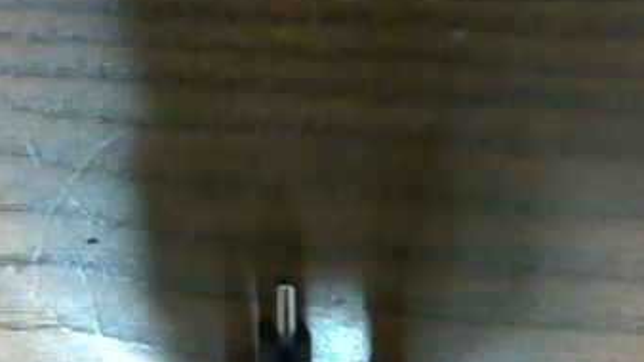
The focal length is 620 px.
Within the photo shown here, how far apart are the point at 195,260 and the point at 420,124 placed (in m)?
0.035

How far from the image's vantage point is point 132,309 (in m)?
0.088

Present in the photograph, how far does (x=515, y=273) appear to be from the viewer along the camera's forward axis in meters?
0.086

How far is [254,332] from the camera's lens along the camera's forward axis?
89 millimetres

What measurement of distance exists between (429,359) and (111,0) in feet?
0.213

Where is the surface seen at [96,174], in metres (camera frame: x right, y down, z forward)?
(-0.030, -0.001, 0.081)

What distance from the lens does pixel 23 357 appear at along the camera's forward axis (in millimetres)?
91

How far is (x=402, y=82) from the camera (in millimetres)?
77

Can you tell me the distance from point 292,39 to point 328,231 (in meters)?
0.026

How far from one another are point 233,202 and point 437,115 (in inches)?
1.12

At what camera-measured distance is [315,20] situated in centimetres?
7.4

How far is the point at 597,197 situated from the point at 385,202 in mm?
27

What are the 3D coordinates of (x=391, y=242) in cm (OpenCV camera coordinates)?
(0.9, 0.9, 8.4)

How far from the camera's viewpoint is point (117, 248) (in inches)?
3.33

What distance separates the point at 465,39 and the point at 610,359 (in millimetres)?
52

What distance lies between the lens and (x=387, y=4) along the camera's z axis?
0.241 ft

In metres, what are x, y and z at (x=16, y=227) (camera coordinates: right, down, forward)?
(-0.042, 0.006, 0.083)

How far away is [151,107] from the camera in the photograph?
7.8cm
